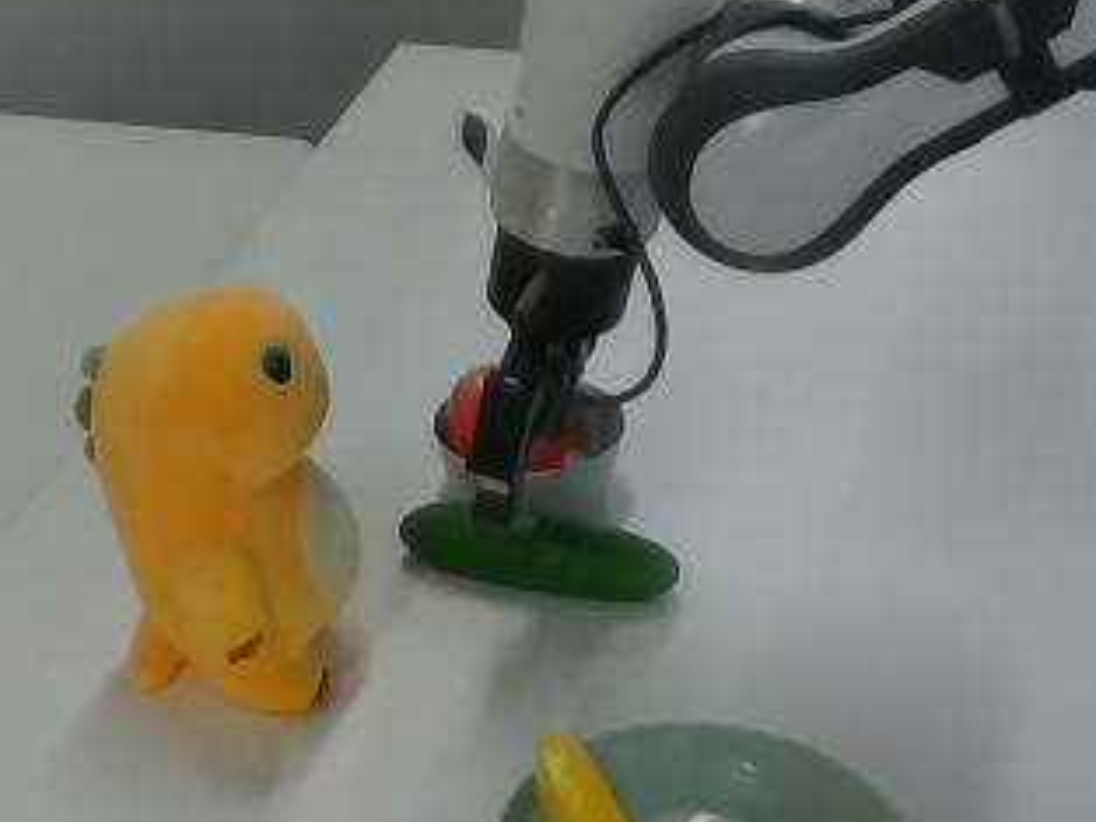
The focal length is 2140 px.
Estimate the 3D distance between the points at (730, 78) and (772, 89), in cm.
1.9
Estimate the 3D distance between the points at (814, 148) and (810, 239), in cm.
4.4
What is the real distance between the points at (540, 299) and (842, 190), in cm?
20.7
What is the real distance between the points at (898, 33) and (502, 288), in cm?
27.0
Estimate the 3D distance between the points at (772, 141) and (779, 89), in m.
0.022
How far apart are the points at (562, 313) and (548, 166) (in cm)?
8.5
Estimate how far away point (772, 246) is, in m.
0.937
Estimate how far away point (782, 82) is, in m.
0.905
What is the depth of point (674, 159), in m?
0.939
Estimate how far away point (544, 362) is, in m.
1.113
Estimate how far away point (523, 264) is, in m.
1.086
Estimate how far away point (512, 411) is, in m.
1.101
